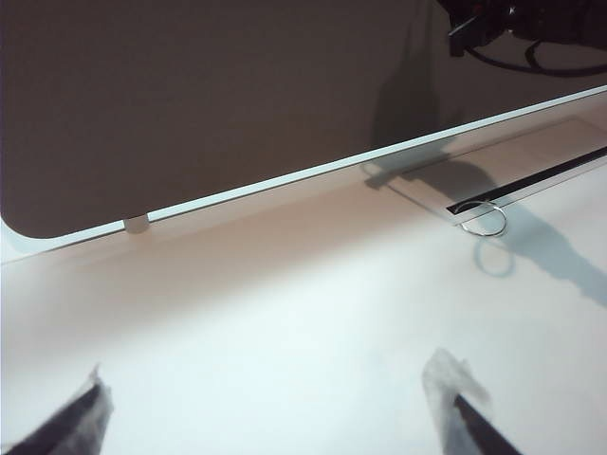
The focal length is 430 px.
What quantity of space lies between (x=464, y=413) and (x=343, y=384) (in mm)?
258

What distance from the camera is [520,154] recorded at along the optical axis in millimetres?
614

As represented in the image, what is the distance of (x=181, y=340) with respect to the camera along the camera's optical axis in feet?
1.153

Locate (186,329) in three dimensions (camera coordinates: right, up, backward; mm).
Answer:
(-105, -84, -361)

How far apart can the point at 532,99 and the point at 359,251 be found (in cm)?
43.1

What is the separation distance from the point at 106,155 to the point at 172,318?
0.488ft

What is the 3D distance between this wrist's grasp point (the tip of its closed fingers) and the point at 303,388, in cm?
24.8

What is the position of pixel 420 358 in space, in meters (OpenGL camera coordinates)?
(0.089, -0.107, -0.354)

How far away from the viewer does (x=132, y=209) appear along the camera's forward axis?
419mm

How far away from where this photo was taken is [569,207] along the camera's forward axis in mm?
526

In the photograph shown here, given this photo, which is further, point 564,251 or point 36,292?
point 564,251

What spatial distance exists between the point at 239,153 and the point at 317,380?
0.236m

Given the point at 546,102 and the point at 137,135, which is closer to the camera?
the point at 137,135

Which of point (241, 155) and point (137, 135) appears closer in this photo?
point (137, 135)

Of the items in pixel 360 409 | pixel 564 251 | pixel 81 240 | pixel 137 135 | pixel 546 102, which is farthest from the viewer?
pixel 546 102

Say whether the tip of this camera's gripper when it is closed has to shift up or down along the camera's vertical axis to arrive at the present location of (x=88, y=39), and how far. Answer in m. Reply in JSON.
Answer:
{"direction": "up", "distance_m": 0.172}

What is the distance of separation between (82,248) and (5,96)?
0.541 feet

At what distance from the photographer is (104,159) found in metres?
0.370

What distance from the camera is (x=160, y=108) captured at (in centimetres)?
36.6

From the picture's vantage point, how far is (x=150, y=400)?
0.313m

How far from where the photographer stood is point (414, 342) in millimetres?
365

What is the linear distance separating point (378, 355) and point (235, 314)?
0.127 m

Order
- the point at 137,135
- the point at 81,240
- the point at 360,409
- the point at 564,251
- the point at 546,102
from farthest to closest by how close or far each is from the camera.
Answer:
1. the point at 546,102
2. the point at 564,251
3. the point at 81,240
4. the point at 137,135
5. the point at 360,409

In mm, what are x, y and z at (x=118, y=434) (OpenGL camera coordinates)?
(-131, -140, -294)

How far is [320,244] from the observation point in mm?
448

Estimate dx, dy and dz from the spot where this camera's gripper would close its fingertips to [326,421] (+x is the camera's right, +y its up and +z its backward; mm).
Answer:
(20, -100, -215)

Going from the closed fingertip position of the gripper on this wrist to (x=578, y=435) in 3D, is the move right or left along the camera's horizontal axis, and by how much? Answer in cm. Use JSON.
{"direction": "right", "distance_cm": 20.3}
